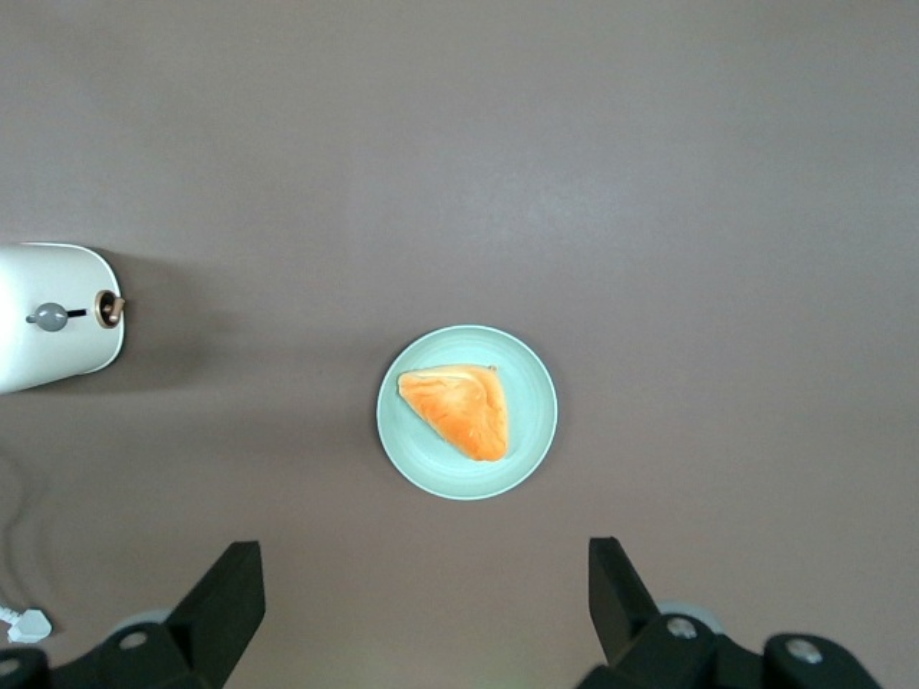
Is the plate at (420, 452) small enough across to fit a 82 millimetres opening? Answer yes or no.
No.
